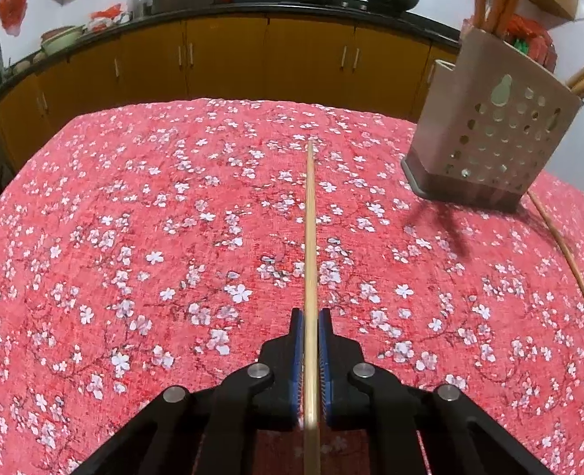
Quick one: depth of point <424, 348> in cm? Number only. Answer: 12.0
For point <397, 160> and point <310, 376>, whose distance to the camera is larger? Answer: point <397, 160>
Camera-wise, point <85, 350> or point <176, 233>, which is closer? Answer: point <85, 350>
